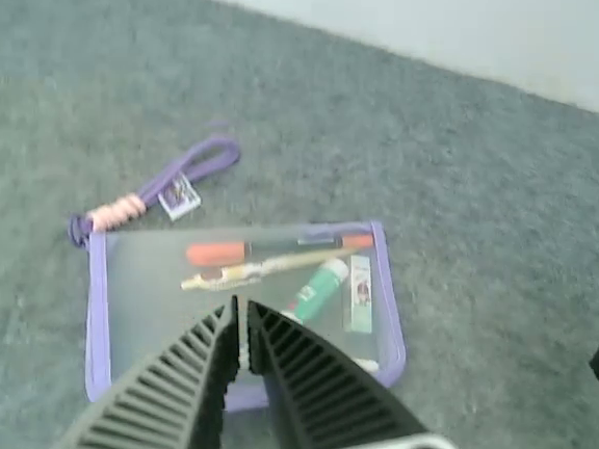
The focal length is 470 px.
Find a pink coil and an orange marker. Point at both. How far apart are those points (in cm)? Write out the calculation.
Pink coil: pixel (128, 207), depth ≈ 34.1 cm
Orange marker: pixel (202, 254), depth ≈ 34.6 cm
Difference in the image plane ≈ 6.3 cm
Depth difference = 34.6 - 34.1 = 0.5 cm
Total distance = √(difference in the image plane² + depth difference²) = √(6.3² + 0.5²) = 6.3 cm
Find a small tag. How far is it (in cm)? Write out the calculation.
Location: (179, 199)
Edges: (163, 207), (192, 187)
Span in the image = √((192 - 163)² + (207 - 187)²) = 35 px
Actual span ≈ 2.8 cm
Distance from the camera = focal length · actual span / span in the image = 470 · 2.8 / 35 = 37.6 cm
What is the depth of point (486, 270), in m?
0.416
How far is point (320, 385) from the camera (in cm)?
9.7
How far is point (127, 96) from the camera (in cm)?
39.3
